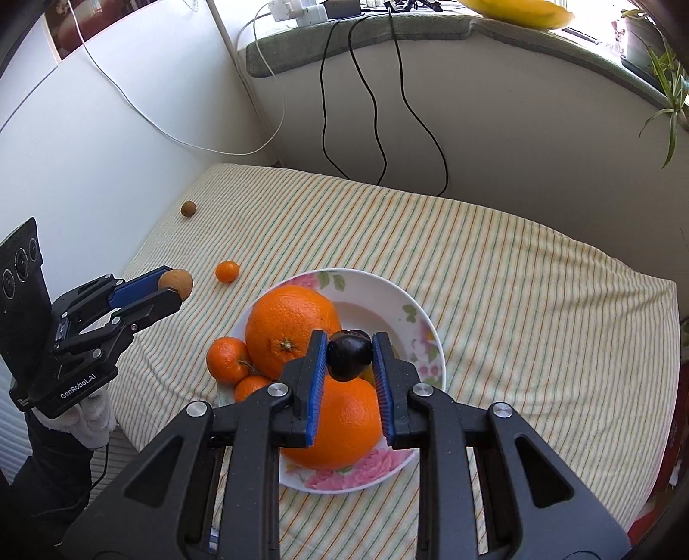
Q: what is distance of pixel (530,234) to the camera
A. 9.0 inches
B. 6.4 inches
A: A.
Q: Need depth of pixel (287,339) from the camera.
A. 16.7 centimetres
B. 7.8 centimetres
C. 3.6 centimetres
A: A.
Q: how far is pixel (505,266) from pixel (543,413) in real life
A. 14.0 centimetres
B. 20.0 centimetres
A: A.
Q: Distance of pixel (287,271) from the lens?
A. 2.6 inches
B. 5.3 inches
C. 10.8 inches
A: C.
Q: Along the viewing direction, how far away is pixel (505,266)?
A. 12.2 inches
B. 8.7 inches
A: B.
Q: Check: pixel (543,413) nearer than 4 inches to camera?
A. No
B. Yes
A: A.
